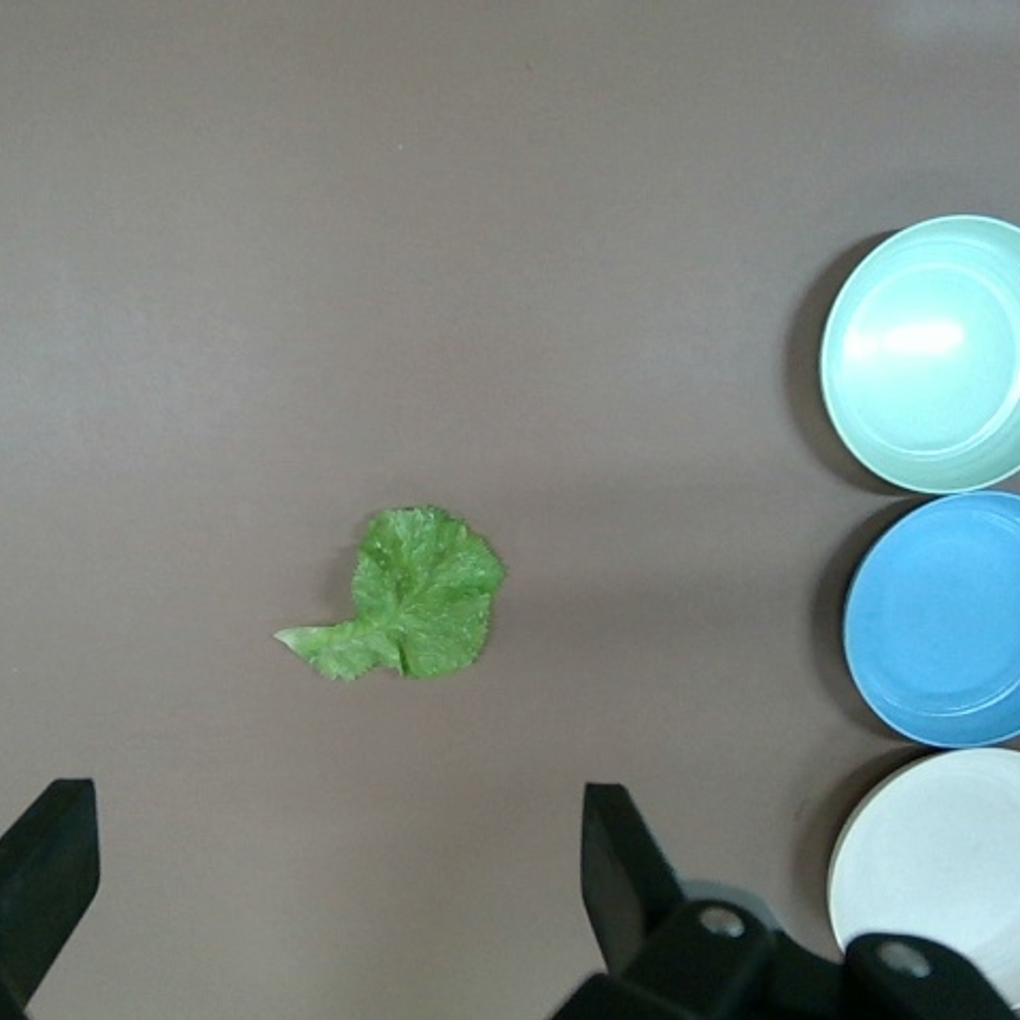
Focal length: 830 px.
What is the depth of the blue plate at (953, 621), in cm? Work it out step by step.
Physical span ≈ 19.7 cm
Edge pixels: (954, 496), (954, 746)
Span in pixels = 746 − 496 = 250 px
Distance = focal length × physical span / span in pixels = 830 × 19.7 / 250 = 65.4 cm
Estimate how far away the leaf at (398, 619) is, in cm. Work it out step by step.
Physical span ≈ 14.3 cm
Edge pixels: (349, 679), (471, 531)
Span in pixels = √((471 − 349)² + (679 − 531)²) = 192 px
Distance = focal length × physical span / span in pixels = 830 × 14.3 / 192 = 61.8 cm
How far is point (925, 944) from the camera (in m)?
0.10
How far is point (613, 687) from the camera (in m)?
0.64
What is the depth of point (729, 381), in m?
0.61
